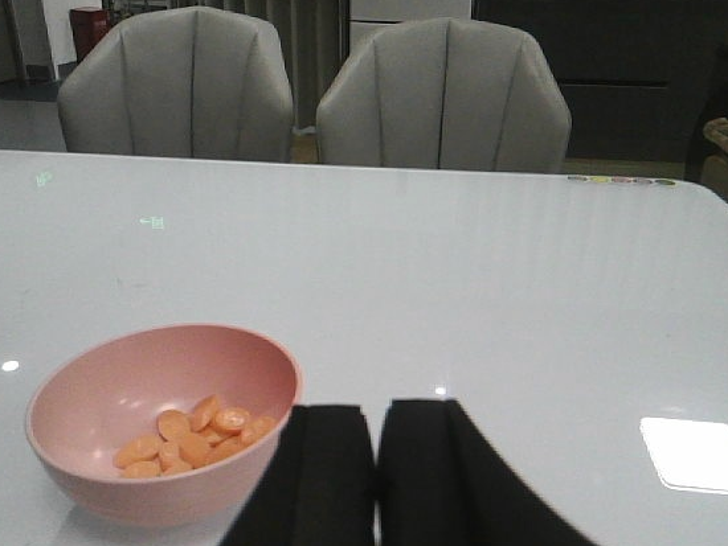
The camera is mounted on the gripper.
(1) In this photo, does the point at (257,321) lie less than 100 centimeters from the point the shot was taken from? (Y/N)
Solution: Y
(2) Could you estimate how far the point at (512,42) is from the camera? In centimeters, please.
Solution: 122.0 centimeters, roughly.
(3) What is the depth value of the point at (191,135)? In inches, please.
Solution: Close to 54.2 inches.
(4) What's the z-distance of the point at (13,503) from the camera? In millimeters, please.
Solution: About 341 millimeters.
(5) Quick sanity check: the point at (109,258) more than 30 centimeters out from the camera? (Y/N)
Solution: Y
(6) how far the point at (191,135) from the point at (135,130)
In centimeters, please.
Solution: They're about 11.1 centimeters apart.
